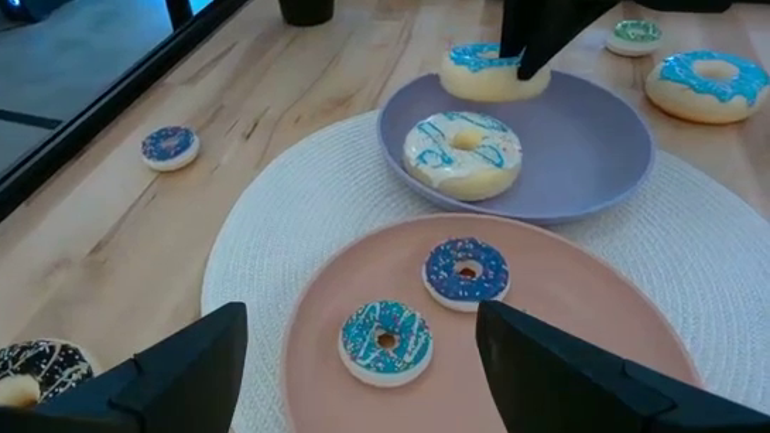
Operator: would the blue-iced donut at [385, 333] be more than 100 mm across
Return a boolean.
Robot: false
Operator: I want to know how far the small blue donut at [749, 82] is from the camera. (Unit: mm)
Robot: 363
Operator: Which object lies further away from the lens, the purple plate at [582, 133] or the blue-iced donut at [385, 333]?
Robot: purple plate
